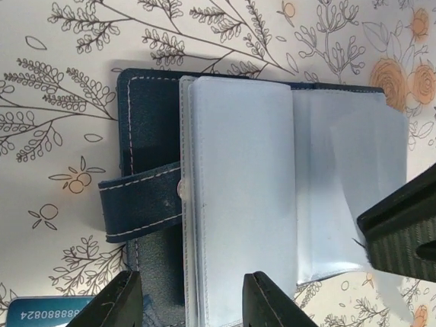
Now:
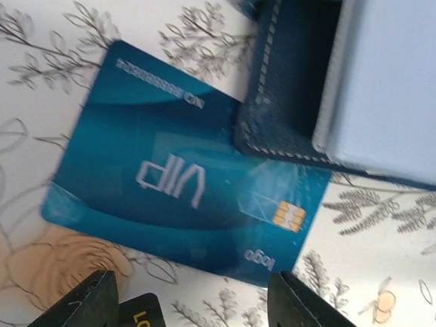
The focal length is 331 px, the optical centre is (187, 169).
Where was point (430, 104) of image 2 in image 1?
[266, 259]
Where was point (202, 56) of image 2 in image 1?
[88, 277]
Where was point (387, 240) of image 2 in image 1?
out of view
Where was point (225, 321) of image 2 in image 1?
out of view
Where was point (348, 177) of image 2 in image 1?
hidden
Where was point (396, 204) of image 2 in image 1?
hidden
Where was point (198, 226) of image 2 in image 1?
out of view
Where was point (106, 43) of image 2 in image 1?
[7, 304]
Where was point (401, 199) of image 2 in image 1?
hidden
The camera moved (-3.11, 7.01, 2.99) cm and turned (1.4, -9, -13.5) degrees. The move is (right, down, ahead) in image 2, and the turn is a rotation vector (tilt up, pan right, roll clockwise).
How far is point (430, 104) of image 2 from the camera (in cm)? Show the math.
Same point in image 1: (266, 259)
Lens distortion: small
With the camera's turn undone = (266, 259) rotated by (-1.4, 9, 13.5) degrees = (298, 295)
Parallax in y = 295 − 104 = 191 px
Pixels from centre = 295 − 169 = 126 px
Depth = (focal length × move down − pixels from centre × move ahead) / parallax = (331 × 7.01 − 126 × 2.99) / 191 = (2320.31 − 376.74) / 191 = 1943.57 / 191 = 10.2 cm
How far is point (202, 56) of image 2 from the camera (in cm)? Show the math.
Same point in image 1: (88, 277)
Lens distortion: small
With the camera's turn undone = (88, 277) rotated by (-1.4, 9, 13.5) degrees = (119, 262)
Parallax in y = 262 − 56 = 206 px
Pixels from centre = 262 − 169 = 93 px
Depth = (focal length × move down − pixels from centre × move ahead) / parallax = (331 × 7.01 − 93 × 2.99) / 206 = (2320.31 − 278.07) / 206 = 2042.24 / 206 = 9.9 cm
